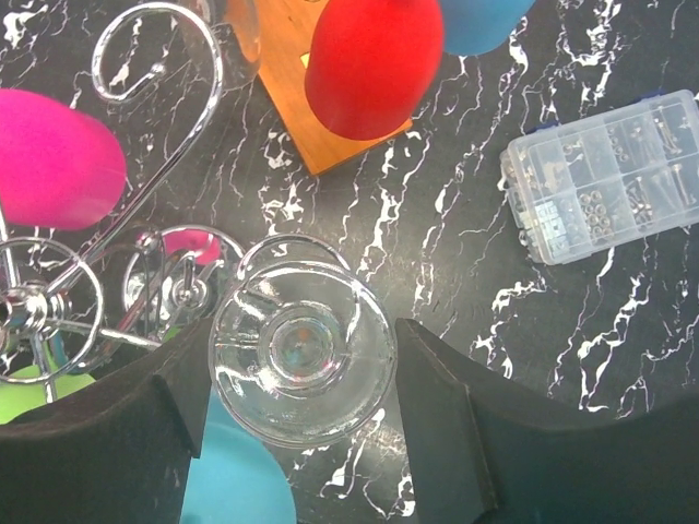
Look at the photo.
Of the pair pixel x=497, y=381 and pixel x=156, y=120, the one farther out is pixel x=156, y=120.
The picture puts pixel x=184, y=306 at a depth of 18.2 inches.
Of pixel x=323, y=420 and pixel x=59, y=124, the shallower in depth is pixel x=323, y=420.
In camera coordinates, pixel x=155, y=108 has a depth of 19.4 inches.
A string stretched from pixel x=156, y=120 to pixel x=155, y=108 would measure 0.5 inches.
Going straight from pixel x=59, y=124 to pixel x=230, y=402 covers 8.3 inches.
